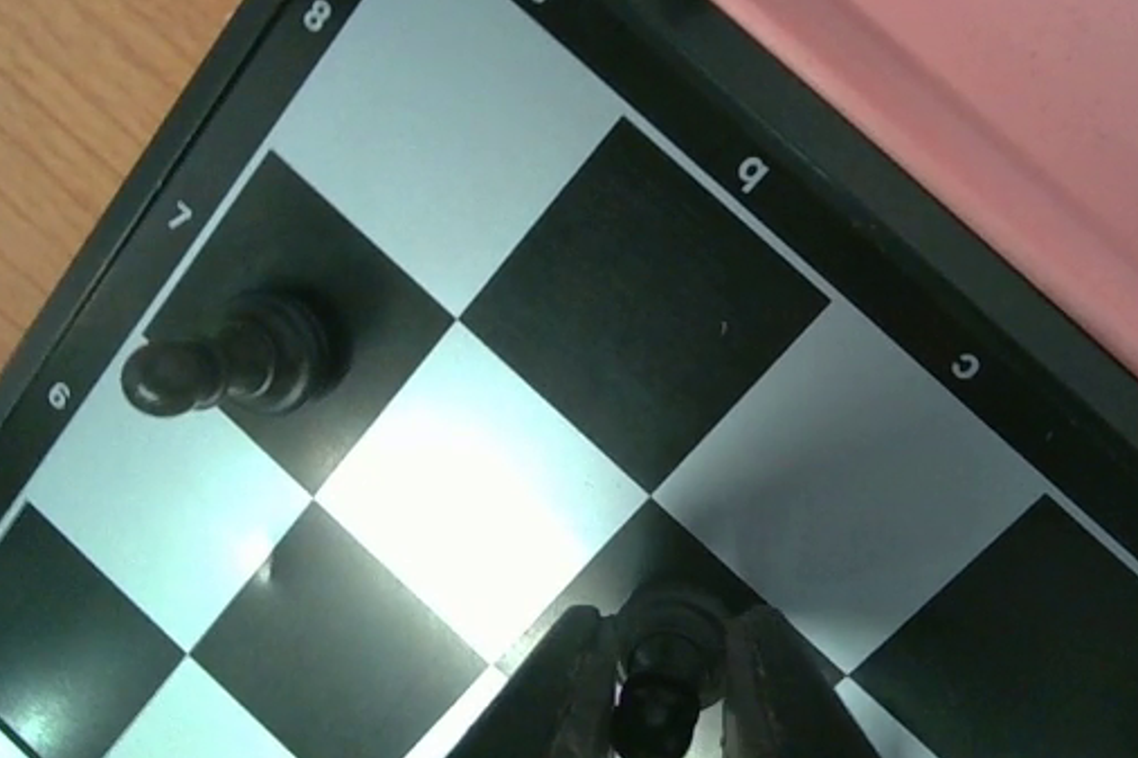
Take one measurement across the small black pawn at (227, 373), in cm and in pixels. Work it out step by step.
Actual size ~ 2.3 cm
Endpoints: (144, 413), (327, 326)
Size in the image = sqrt((327 - 144)**2 + (413 - 326)**2) = 203 px
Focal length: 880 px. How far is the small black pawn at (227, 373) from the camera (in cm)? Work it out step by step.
Distance = focal length * actual size / size in the image = 880 * 2.3 / 203 = 10.0 cm
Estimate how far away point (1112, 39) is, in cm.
10.2
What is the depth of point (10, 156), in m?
0.133
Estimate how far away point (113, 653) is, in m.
0.123
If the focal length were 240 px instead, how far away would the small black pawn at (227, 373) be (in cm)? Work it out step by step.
Distance = focal length * actual size / size in the image = 240 * 2.3 / 203 = 2.7 cm
